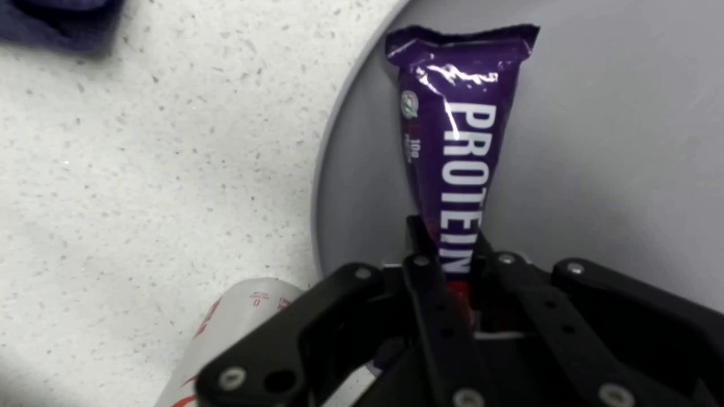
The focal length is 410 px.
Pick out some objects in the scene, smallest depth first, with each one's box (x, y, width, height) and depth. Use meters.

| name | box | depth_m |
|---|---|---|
| gray plate | [312, 0, 412, 309] | 0.169 |
| white can | [155, 278, 147, 129] | 0.182 |

